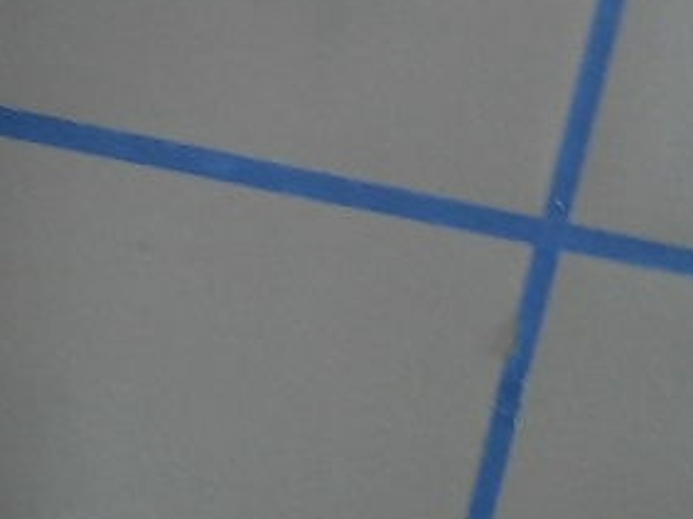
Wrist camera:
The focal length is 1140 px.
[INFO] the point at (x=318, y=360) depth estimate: 15.6 inches
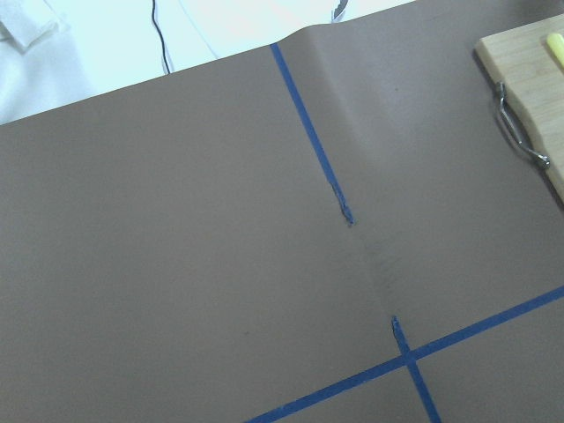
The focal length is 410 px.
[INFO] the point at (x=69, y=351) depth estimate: 15.7 inches
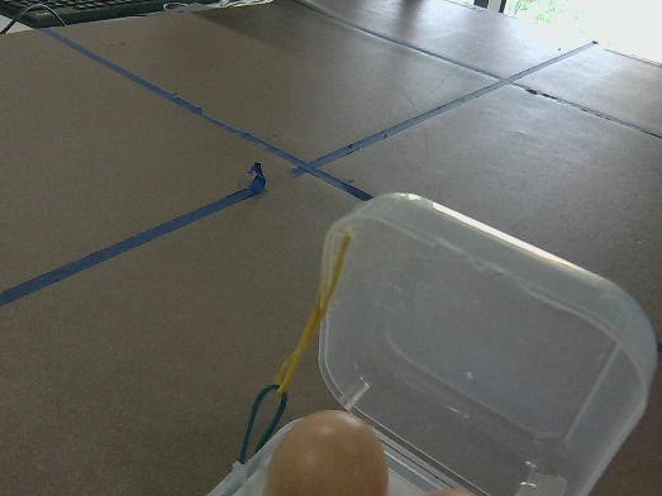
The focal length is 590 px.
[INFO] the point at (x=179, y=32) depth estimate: 29.3 inches
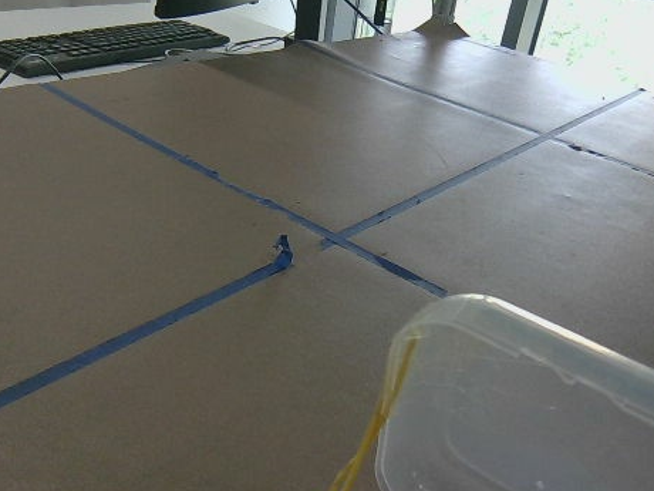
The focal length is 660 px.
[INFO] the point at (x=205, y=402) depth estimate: 13.1 inches
